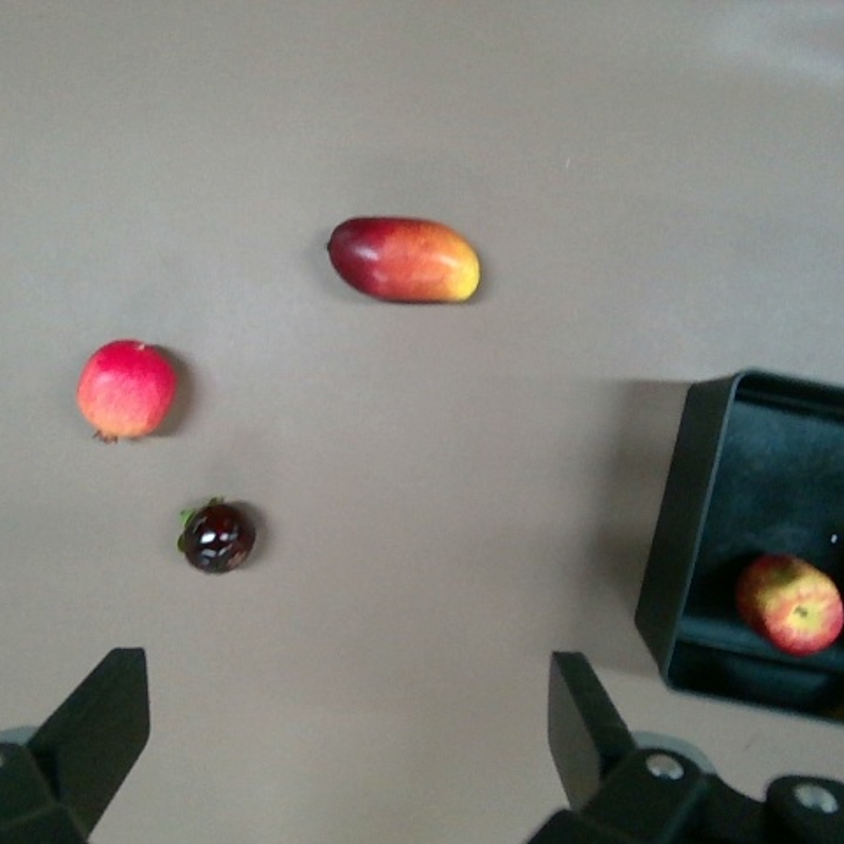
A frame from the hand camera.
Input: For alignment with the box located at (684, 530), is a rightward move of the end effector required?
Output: Yes
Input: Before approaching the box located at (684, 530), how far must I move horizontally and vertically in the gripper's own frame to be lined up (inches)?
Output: Right: 9.2 inches and down: 1.8 inches
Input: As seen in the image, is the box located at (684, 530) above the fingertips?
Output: Yes
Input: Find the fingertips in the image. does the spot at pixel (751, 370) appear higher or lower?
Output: Higher
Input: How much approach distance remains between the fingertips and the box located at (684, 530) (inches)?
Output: About 13.8 inches
